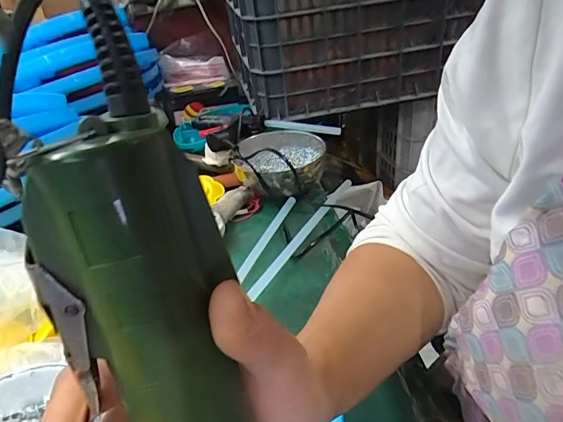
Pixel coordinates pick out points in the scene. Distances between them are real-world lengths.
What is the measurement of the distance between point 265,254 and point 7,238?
0.889 ft

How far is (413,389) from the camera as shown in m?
0.349

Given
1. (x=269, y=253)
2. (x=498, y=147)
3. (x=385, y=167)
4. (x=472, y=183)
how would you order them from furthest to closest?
(x=385, y=167) → (x=269, y=253) → (x=472, y=183) → (x=498, y=147)

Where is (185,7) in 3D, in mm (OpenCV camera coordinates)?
(-190, -407, 817)

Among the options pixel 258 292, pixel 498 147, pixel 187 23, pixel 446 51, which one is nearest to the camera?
pixel 498 147

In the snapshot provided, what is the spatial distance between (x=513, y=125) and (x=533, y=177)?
0.142 ft

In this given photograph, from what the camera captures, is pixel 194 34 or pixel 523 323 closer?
pixel 523 323

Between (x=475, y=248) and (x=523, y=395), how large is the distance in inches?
4.78

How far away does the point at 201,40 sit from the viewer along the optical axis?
90.6 cm

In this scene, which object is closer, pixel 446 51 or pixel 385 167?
pixel 446 51

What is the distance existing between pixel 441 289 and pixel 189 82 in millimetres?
658

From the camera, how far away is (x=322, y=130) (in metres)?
0.666

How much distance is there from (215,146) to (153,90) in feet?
0.893

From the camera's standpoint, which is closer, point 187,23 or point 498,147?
point 498,147

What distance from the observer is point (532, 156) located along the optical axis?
0.642 ft

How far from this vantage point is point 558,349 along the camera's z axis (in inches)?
7.39

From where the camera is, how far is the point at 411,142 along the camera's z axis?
0.857 metres

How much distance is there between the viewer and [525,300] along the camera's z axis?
20.2 centimetres

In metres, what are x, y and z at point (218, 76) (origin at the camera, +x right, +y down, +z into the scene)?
(-0.127, -0.274, 0.832)

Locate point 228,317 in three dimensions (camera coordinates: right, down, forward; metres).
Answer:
(-0.016, 0.032, 0.123)

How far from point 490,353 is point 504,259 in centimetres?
5.3

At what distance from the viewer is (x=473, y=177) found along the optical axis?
0.260m

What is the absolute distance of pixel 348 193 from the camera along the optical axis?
0.842 metres
